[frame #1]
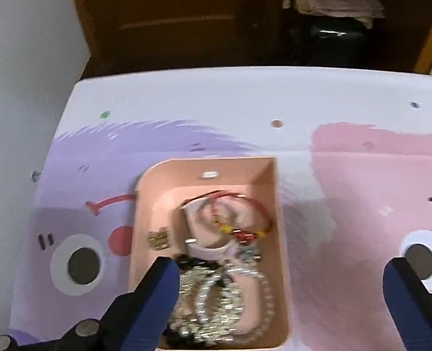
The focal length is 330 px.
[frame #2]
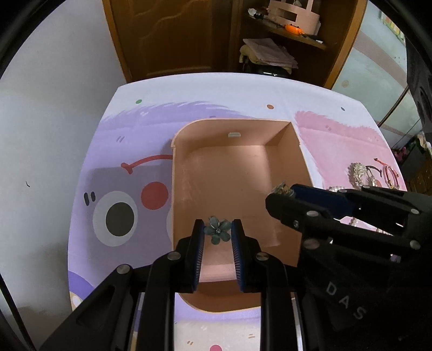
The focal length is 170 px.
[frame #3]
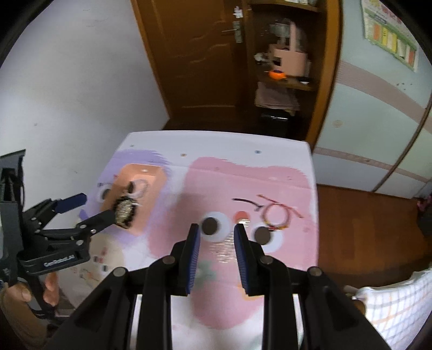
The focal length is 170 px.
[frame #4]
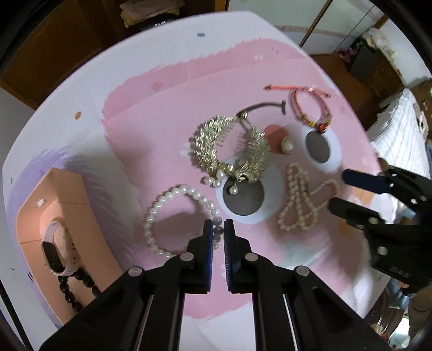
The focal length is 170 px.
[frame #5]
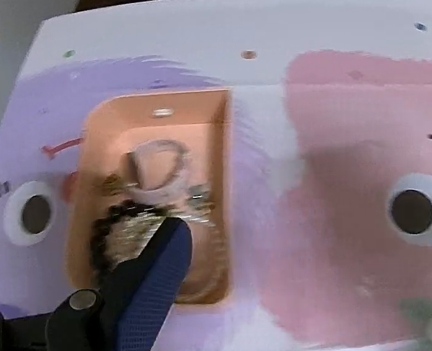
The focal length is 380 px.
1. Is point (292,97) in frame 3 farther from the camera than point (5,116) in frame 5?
Yes
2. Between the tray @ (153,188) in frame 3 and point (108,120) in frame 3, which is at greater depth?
Point (108,120) in frame 3
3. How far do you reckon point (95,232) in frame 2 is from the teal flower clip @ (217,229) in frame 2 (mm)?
153mm
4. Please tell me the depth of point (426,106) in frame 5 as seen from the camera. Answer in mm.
335mm
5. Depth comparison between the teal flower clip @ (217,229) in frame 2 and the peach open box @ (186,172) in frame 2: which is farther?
The peach open box
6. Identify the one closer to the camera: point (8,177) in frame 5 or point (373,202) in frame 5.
Point (373,202) in frame 5
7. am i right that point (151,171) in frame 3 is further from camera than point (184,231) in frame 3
Yes
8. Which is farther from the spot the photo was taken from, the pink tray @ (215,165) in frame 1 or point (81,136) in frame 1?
Point (81,136) in frame 1
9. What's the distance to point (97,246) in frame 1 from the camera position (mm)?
327mm
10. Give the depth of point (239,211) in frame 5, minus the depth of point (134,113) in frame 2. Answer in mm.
80mm
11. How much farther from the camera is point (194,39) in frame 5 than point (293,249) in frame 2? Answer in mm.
270mm
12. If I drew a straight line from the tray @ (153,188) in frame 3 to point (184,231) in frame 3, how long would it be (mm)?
125mm
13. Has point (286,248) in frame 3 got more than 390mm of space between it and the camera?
No
